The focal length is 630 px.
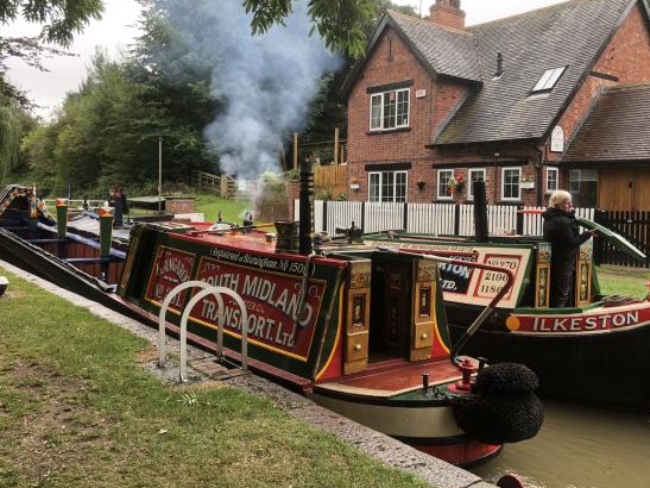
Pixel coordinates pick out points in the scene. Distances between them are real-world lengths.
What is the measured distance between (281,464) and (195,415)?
888 millimetres

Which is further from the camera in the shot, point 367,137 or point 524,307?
point 367,137

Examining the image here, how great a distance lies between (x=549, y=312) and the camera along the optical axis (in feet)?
20.9

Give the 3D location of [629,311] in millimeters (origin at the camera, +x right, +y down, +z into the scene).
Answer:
(2896, 638, 5987)

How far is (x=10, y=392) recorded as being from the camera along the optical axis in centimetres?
451

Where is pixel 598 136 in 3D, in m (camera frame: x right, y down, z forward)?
(7.74, -3.05, 17.72)

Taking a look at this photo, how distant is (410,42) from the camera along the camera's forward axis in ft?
68.0

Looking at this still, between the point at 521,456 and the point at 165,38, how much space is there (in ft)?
119

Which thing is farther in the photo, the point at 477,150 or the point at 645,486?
the point at 477,150

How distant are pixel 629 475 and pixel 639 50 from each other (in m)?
18.8

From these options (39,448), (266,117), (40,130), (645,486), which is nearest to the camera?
(39,448)

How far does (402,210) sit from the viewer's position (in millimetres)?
18800

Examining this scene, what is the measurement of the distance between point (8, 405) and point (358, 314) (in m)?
2.52

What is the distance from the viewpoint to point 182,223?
9593 millimetres

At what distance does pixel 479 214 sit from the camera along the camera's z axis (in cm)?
771

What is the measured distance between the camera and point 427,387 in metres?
4.73

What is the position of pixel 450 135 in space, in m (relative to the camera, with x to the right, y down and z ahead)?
(4.00, -3.45, 19.92)

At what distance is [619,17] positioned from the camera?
61.2ft

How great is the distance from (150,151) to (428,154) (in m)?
23.2

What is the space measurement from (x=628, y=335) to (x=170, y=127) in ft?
112

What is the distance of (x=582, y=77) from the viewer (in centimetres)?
1780

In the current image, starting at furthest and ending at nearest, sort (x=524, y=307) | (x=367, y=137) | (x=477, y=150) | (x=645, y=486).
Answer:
(x=367, y=137), (x=477, y=150), (x=524, y=307), (x=645, y=486)

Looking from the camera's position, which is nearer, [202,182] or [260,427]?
[260,427]
